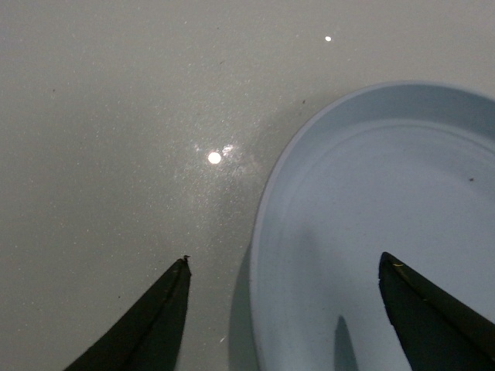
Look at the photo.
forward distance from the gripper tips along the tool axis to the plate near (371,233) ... 1.4 in
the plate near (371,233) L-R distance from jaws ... 1.9 in right
